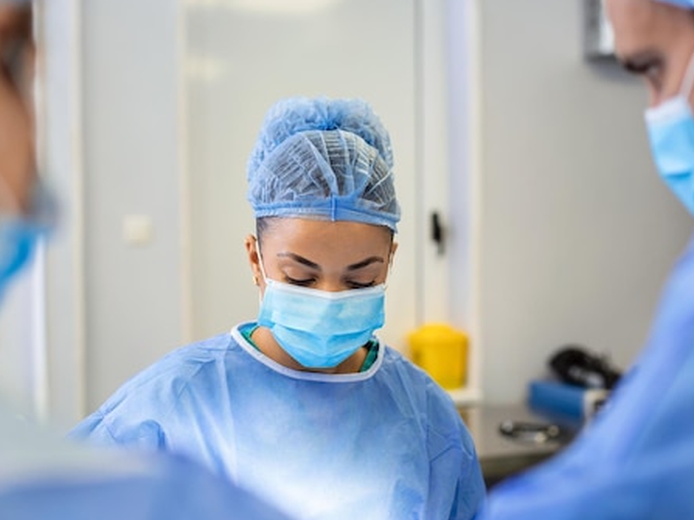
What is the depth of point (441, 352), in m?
2.693
